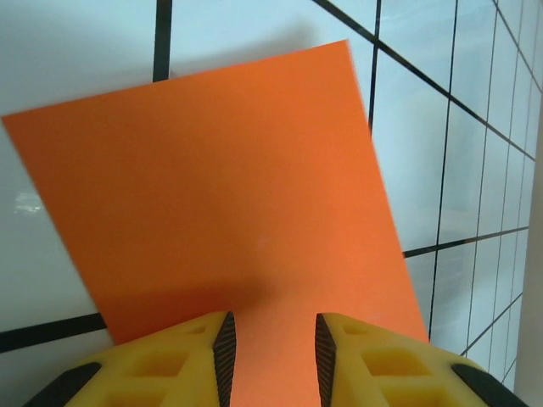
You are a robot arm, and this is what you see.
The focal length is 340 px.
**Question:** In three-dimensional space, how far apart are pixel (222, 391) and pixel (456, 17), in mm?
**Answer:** 254 mm

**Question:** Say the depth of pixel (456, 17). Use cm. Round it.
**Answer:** 22 cm

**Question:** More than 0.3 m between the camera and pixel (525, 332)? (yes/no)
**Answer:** yes

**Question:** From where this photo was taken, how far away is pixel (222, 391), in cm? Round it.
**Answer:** 8 cm

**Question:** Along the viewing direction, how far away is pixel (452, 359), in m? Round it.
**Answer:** 0.07 m

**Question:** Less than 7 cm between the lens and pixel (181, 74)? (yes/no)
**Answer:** no

